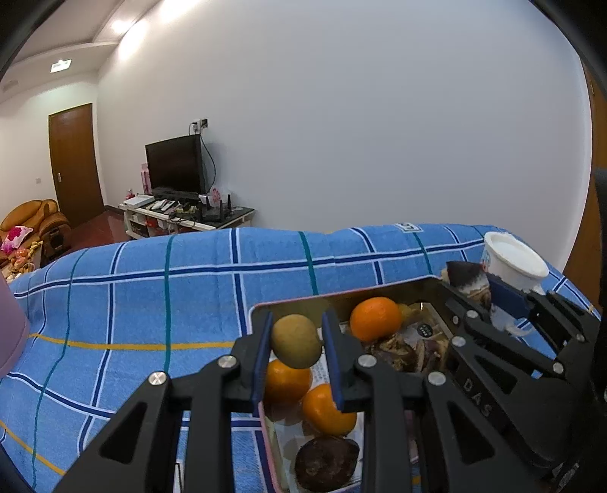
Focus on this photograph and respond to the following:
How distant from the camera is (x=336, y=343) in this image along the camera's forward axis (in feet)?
0.291

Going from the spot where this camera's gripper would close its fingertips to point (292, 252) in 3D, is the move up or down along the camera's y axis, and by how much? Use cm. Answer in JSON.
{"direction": "up", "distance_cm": 4.3}

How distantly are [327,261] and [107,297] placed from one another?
10.18 inches

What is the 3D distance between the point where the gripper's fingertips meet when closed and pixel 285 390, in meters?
0.056

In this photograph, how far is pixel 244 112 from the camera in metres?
1.229

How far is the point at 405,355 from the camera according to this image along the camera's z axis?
160 millimetres

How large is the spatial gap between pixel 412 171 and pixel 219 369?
3.868 feet

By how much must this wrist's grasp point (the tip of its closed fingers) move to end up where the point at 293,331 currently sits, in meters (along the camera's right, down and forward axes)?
(-0.001, -0.002, -0.028)

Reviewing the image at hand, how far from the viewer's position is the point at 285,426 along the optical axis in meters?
0.137

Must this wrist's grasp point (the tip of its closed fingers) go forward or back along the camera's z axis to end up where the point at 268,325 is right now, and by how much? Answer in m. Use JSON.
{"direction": "back", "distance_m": 0.026}

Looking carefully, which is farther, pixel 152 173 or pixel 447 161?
pixel 152 173

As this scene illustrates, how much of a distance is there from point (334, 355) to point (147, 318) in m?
0.206

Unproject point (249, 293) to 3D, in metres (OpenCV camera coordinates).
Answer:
(-0.047, 0.034, 0.230)

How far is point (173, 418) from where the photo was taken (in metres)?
0.056

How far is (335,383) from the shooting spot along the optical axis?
0.073m

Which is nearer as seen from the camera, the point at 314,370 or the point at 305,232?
the point at 314,370

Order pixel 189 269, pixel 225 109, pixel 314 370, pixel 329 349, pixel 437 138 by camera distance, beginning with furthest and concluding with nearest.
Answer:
pixel 225 109 > pixel 437 138 > pixel 189 269 > pixel 314 370 > pixel 329 349

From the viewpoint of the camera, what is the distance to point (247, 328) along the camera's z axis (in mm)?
217

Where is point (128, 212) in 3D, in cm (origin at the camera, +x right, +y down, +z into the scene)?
(-170.3, -47.7, 186.7)

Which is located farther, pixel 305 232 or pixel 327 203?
pixel 327 203

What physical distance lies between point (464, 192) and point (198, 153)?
5.318ft

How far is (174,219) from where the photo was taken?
1377 mm

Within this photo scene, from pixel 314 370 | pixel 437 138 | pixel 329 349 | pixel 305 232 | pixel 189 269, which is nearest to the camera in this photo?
pixel 329 349

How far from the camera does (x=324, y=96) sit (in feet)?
3.243

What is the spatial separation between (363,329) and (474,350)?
0.117m

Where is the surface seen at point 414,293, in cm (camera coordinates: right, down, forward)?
(13.0, 3.7, 23.0)

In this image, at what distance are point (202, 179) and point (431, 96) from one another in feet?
4.924
